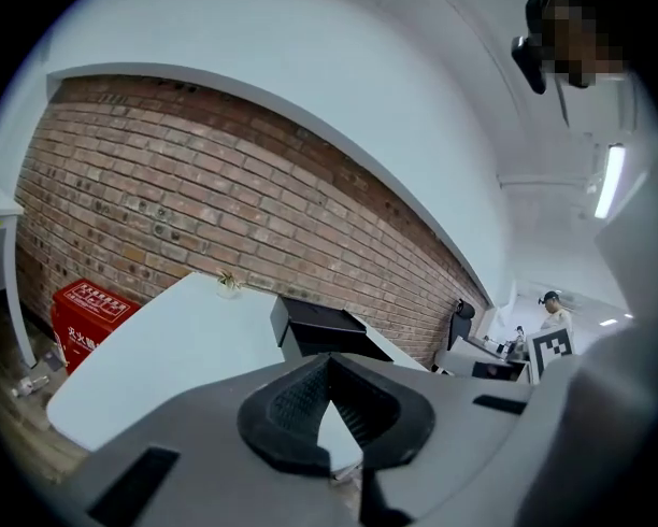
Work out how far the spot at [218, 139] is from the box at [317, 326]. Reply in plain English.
Going straight from the spot at [218, 139] to the box at [317, 326] covers 0.73 m.
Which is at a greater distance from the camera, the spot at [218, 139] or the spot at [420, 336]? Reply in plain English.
Of the spot at [218, 139] and the spot at [420, 336], the camera is farther from the spot at [420, 336].
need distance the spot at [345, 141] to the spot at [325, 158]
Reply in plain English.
The 3D distance between the spot at [345, 141] and the spot at [325, 158] comes to 0.12 m.
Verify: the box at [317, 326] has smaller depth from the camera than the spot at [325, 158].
Yes
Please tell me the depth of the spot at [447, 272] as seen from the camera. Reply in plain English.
The depth at the spot at [447, 272] is 1.21 m.
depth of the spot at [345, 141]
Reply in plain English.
In this image, the depth of the spot at [345, 141] is roughly 0.54 m.
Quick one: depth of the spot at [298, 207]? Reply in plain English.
The distance between the lens and the spot at [298, 207] is 0.63 m.
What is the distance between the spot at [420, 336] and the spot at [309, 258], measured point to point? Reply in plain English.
The real-world distance between the spot at [420, 336] and the spot at [309, 258] is approximately 1.19 m.
